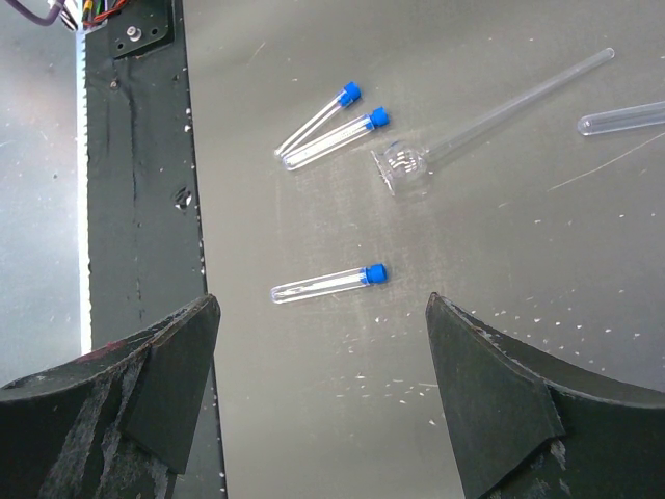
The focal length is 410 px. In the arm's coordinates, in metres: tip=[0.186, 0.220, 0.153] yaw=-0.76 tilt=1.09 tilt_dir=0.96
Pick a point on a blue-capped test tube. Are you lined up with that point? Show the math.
Blue-capped test tube: pixel (349, 94)
Where the gripper would land, going straight down: (381, 321)
Gap right in the image ≈ -0.018 m
Gap up in the image ≈ 0.172 m
Image right, in the arm's axes = (cos(yaw), sin(yaw)) = (cos(-0.76), sin(-0.76)) = (0.725, -0.689)
Image up, in the arm's axes = (-sin(yaw), cos(yaw)) = (0.689, 0.725)
Move = gap right × image right + gap up × image up = -0.018 × (0.725, -0.689) + 0.172 × (0.689, 0.725) = (0.105, 0.137) m
New position = tip + move = (0.186, 0.220) + (0.105, 0.137) = (0.291, 0.357) m
Distance to move = √(0.105² + 0.137²) = 0.173 m
Lined up (within 0.02 m)? 0.173 ≥ 0.02, so no
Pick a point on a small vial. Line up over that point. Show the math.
Small vial: pixel (356, 129)
Where the gripper would land, going straight down: (381, 321)
Gap right in the image ≈ -0.015 m
Gap up in the image ≈ 0.145 m
Image right, in the arm's axes = (cos(yaw), sin(yaw)) = (cos(-0.76), sin(-0.76)) = (0.725, -0.689)
Image up, in the arm's axes = (-sin(yaw), cos(yaw)) = (0.689, 0.725)
Move = gap right × image right + gap up × image up = -0.015 × (0.725, -0.689) + 0.145 × (0.689, 0.725) = (0.089, 0.115) m
New position = tip + move = (0.186, 0.220) + (0.089, 0.115) = (0.275, 0.335) m
Distance to move = √(0.089² + 0.115²) = 0.145 m
Lined up before the move (within 0.02 m)? 0.145 ≥ 0.02, so no
